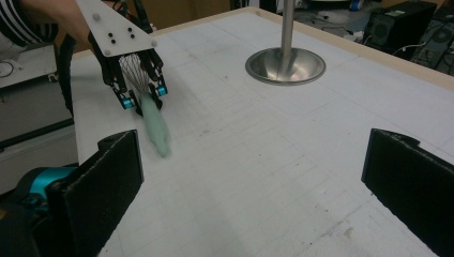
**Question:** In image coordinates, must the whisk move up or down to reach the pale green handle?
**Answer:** Down

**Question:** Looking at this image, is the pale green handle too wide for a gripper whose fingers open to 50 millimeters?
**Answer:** No

